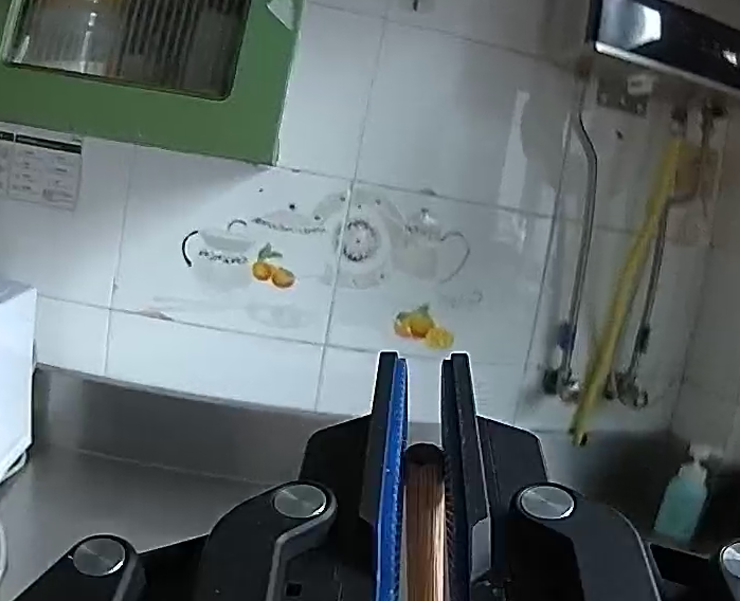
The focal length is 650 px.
Query: in the picture how much farther away the surface at (x=562, y=317) is than the surface at (x=170, y=156)
(Unit: centimetres)
Result: 14.2 cm
Query: How much distance separates the camera from the surface at (x=665, y=458)? (Unit: centimetres)
Result: 109.2 cm
Query: Which is nearest the camera out of the surface at (x=597, y=82) and the surface at (x=19, y=311)?
Result: the surface at (x=19, y=311)
Query: Is the surface at (x=282, y=251) more in the foreground than the surface at (x=357, y=436)?
Result: no
Query: What's the distance between the surface at (x=170, y=156) and the surface at (x=597, y=82)? (Unit: centimetres)
Result: 69.0 cm
